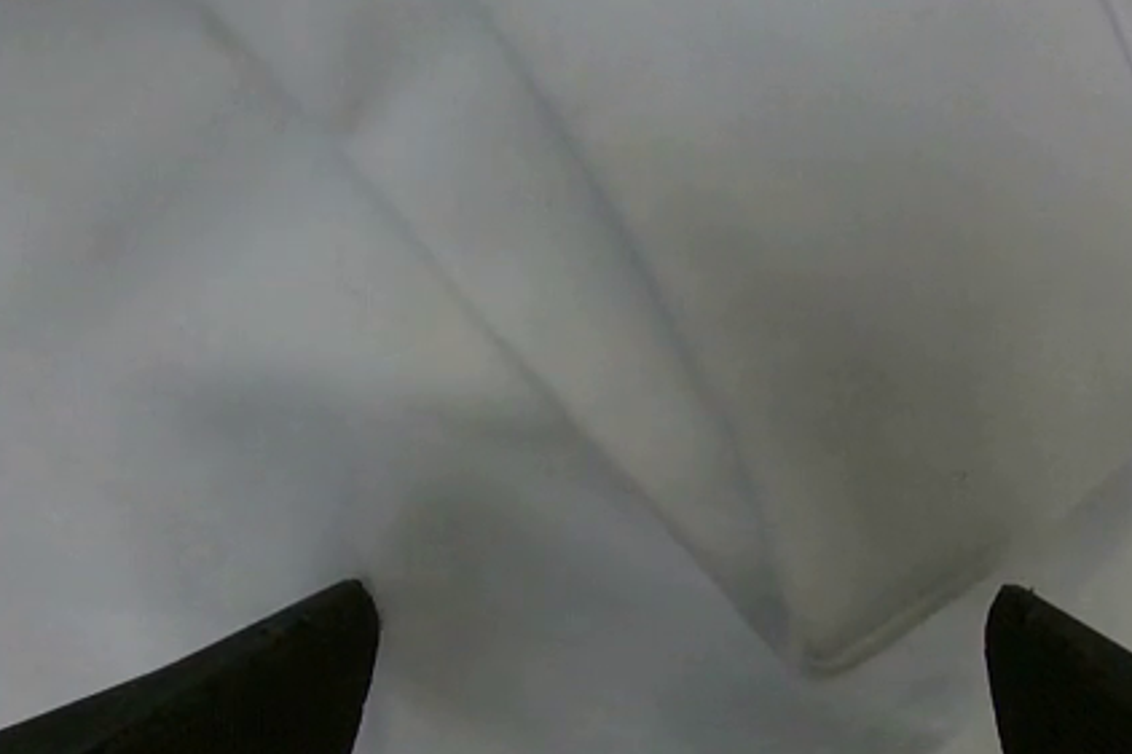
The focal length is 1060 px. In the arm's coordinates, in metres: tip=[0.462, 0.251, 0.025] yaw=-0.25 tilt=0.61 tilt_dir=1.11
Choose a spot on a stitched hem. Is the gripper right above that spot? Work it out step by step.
Stitched hem: pixel (908, 610)
Spot straight below the gripper: (672, 587)
Error right in the picture ≈ 0.037 m
Error up in the picture ≈ -0.006 m
Picture right, in the arm's axes = (cos(yaw), sin(yaw)) = (cos(-0.25), sin(-0.25)) = (0.969, -0.247)
Picture up, in the arm's axes = (-sin(yaw), cos(yaw)) = (0.247, 0.969)
Move = error right × picture right + error up × picture up = 0.037 × (0.969, -0.247) + (-0.006) × (0.247, 0.969) = (0.034, -0.015) m
Goal = tip + move = (0.462, 0.251) + (0.034, -0.015) = (0.496, 0.236) m
Length of the move = √(0.034² + (-0.015)²) = 0.037 m
Lined up (within 0.02 m)? 0.037 ≥ 0.02, so no
